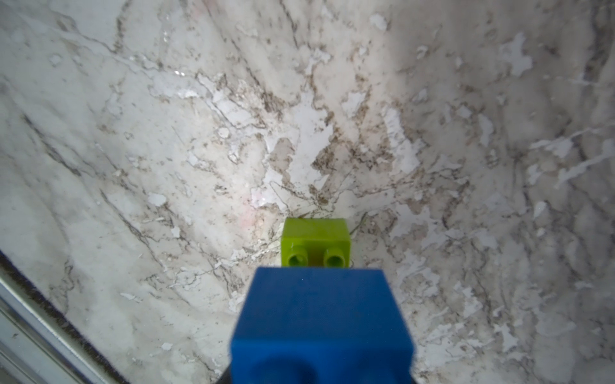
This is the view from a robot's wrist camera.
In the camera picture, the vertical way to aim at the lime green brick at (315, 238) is up.
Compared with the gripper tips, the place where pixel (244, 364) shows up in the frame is lower.
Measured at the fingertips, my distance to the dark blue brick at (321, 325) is 4 centimeters.
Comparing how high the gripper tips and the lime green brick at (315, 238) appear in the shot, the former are lower.
